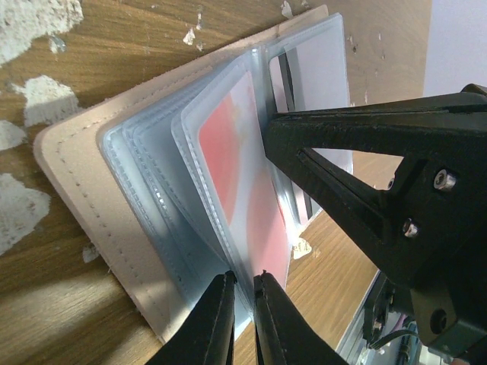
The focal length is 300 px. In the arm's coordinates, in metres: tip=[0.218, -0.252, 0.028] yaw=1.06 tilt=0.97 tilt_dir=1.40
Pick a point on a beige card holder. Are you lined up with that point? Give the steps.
Beige card holder: pixel (66, 151)
Where the gripper would land if lowered vertically: (244, 292)
Offset right in the image ≈ -0.043 m
Offset up in the image ≈ 0.047 m
Image right, in the arm's axes = (cos(yaw), sin(yaw)) = (cos(1.06), sin(1.06)) = (0.489, 0.872)
Image up, in the arm's axes = (-sin(yaw), cos(yaw)) = (-0.872, 0.489)
Move = offset right × image right + offset up × image up = -0.043 × (0.489, 0.872) + 0.047 × (-0.872, 0.489) = (-0.062, -0.015) m
Target = tip + move = (0.218, -0.252) + (-0.062, -0.015) = (0.156, -0.267) m
Distance to move = √((-0.062)² + (-0.015)²) = 0.064 m
Lined up (within 0.02 m)? 0.064 ≥ 0.02, so no
